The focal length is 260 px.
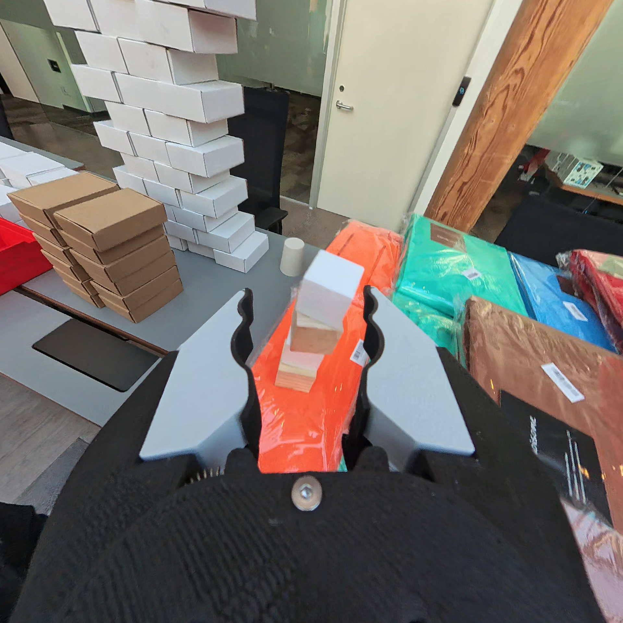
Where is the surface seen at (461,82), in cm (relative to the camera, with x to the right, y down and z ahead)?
(97.7, -148.8, 170.2)

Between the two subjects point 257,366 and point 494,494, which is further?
point 257,366

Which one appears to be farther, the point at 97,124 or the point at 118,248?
the point at 97,124

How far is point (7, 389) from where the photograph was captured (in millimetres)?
1177

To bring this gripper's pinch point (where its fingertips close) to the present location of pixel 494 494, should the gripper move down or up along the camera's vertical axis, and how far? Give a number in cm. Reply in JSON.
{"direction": "down", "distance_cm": 5.1}

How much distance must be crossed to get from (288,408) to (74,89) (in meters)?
5.561

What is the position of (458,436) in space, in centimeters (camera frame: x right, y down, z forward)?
(3.6, 3.1, 6.4)

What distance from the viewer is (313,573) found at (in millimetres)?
41

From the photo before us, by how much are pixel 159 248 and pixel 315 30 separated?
2.273m

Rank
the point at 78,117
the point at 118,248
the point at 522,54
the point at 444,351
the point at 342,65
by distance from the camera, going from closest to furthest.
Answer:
1. the point at 444,351
2. the point at 118,248
3. the point at 522,54
4. the point at 342,65
5. the point at 78,117

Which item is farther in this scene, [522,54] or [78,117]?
[78,117]

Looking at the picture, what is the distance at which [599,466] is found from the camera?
0.274 metres

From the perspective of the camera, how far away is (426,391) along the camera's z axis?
0.075 meters

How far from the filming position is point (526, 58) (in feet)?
2.379

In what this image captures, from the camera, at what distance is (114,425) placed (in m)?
0.067

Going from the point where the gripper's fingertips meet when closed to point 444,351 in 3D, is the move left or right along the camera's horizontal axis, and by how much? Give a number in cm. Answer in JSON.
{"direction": "right", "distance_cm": 4.7}

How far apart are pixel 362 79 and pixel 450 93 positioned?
0.641 metres

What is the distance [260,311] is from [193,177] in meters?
0.366

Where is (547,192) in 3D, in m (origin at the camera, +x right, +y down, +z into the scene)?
(1.985, -1.001, 2.201)

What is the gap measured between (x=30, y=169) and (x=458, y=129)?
7.748 ft

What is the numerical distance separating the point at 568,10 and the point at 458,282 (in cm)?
78.1

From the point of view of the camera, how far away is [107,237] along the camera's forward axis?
484 mm

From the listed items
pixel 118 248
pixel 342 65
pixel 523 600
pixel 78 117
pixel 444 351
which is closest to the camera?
pixel 523 600

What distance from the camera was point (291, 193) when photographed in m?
2.954

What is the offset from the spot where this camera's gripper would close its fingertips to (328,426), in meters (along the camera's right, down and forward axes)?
(0.025, 0.167, 0.198)

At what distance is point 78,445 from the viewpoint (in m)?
1.070

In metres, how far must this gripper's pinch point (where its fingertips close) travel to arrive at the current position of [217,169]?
0.619
